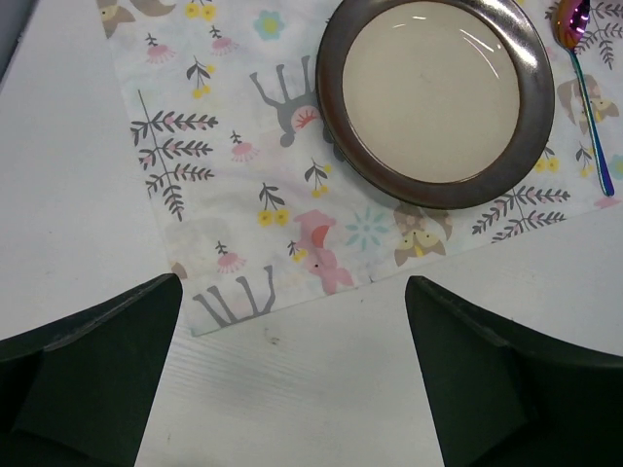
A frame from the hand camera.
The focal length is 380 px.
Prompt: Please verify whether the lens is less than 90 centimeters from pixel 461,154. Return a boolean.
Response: true

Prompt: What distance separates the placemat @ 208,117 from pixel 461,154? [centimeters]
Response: roughly 23.6 centimeters

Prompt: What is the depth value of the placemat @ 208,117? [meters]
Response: roughly 0.334 meters

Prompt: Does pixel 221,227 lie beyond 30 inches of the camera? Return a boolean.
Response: false

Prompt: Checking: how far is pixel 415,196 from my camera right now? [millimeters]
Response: roughly 325 millimeters

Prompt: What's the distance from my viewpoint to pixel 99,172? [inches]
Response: roughly 12.7 inches

